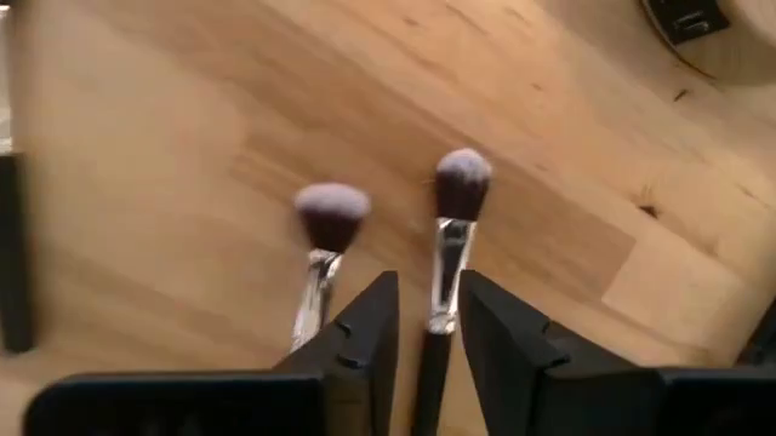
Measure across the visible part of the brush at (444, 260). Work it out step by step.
Actual size ≈ 11.0 cm
Edge pixels: (414, 402), (468, 150)
Apparent size = √((468 - 414)² + (402 - 150)²) = 258 px
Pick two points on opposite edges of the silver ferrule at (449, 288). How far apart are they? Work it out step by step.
Actual size ≈ 4.8 cm
Edge pixels: (446, 333), (456, 219)
Apparent size = √((456 - 446)² + (333 - 219)²) = 114 px
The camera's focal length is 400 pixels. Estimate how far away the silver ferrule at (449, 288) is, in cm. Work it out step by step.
Distance from the camera = focal length × actual size / apparent size = 400 × 4.8 / 114 = 16.8 cm
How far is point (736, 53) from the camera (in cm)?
14.5
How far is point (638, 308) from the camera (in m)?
0.185
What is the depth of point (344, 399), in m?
0.044
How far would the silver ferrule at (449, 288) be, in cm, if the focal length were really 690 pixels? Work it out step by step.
Distance from the camera = focal length × actual size / apparent size = 690 × 4.8 / 114 = 29.1 cm
